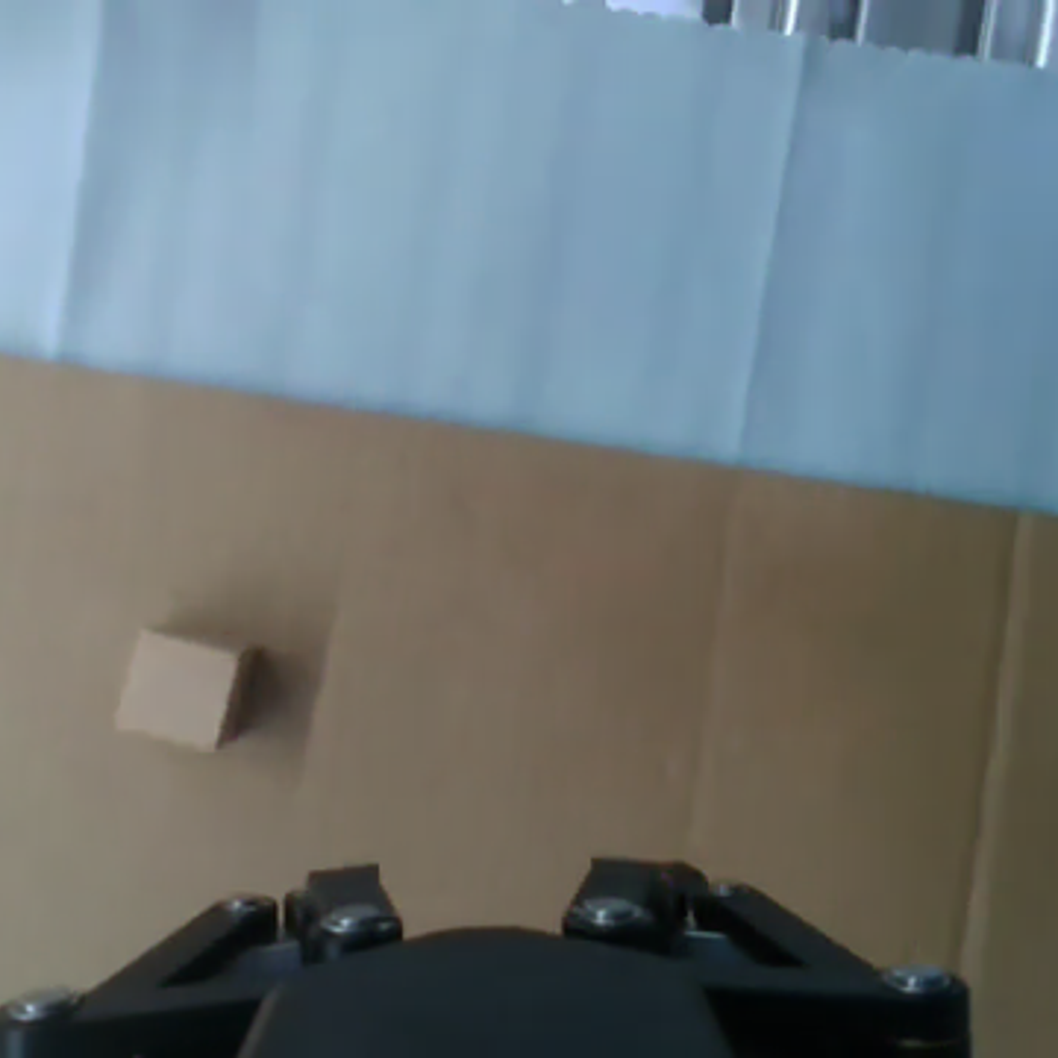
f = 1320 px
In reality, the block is 3.3 cm wide.
